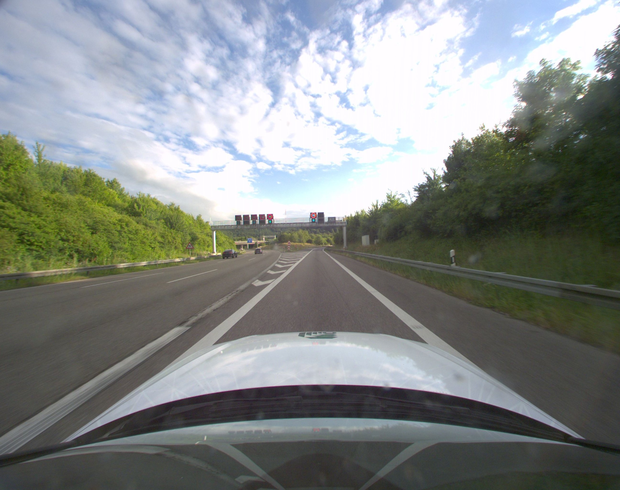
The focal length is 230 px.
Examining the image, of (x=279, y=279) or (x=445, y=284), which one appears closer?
(x=445, y=284)

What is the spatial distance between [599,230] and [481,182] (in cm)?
554

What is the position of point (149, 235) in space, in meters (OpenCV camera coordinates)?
(-21.27, -1.06, 29.86)

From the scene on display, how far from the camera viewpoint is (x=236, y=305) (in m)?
5.99

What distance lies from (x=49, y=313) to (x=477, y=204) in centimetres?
1770

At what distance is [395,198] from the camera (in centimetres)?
3968

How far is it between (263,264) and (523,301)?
17.9 metres

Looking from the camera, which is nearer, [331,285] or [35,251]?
[331,285]

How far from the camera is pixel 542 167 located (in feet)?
35.3

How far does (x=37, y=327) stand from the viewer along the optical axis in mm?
4578

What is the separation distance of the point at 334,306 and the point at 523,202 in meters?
11.4

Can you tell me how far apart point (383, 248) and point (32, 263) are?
31.1 metres

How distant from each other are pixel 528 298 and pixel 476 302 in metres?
1.06

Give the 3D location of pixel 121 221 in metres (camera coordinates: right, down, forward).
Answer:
(-22.07, -2.47, 26.54)

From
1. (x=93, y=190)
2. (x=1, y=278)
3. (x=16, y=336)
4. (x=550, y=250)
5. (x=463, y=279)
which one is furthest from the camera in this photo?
(x=93, y=190)

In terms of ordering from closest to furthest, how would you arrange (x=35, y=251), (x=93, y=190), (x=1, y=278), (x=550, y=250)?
(x=550, y=250) < (x=1, y=278) < (x=35, y=251) < (x=93, y=190)

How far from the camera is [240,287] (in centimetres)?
871

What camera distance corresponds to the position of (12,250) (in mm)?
14895

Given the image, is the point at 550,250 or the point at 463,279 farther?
the point at 550,250

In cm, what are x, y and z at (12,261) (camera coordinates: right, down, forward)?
(-1983, 116, 1522)

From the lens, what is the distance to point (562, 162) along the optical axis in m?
8.46

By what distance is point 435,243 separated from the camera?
18322mm

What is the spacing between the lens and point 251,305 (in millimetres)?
6066
